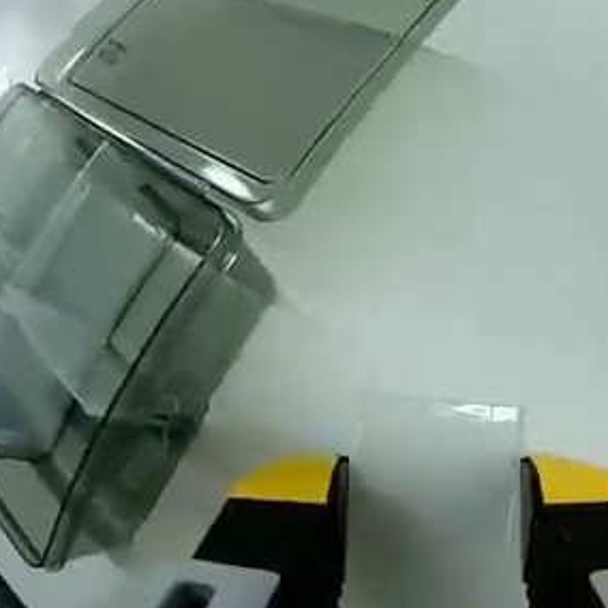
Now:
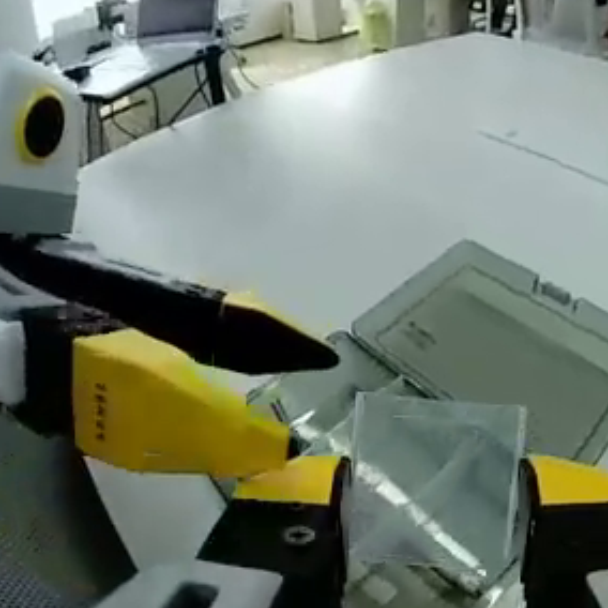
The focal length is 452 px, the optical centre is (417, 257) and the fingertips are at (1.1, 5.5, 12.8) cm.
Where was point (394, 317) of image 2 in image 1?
[91, 43]
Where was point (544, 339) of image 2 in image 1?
[303, 13]
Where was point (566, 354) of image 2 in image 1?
[330, 23]
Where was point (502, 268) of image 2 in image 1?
out of view
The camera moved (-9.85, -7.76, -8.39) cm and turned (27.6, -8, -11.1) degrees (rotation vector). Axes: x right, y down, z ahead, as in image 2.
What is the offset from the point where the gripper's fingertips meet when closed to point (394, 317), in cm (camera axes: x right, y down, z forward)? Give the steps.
Match in image 1: (91, 43)
Lens distortion: too large to triangulate
Depth ≈ 29.2 cm
Right of the camera = (x - centre x) * depth / focal length = (394 - 417) * 29.2 / 452 = -1.5 cm
Down from the camera = (y - centre y) * depth / focal length = (317 - 257) * 29.2 / 452 = 3.9 cm
From the fingertips = (right, down, depth) - fingertips = (-1.5, 3.9, 29.2) - (1.1, 5.5, 12.8) = (-2.6, -1.6, 16.4) cm
Between the fingers? no
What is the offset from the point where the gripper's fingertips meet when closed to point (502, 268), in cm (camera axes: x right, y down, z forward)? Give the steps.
Match in image 1: out of view, so can't triangulate
Depth ≈ 31.6 cm
Right of the camera = (x - centre x) * depth / focal length = (502 - 417) * 31.6 / 452 = 5.9 cm
Down from the camera = (y - centre y) * depth / focal length = (268 - 257) * 31.6 / 452 = 0.8 cm
From the fingertips = (right, down, depth) - fingertips = (5.9, 0.8, 31.6) - (1.1, 5.5, 12.8) = (4.8, -4.7, 18.8) cm
Between the fingers? no
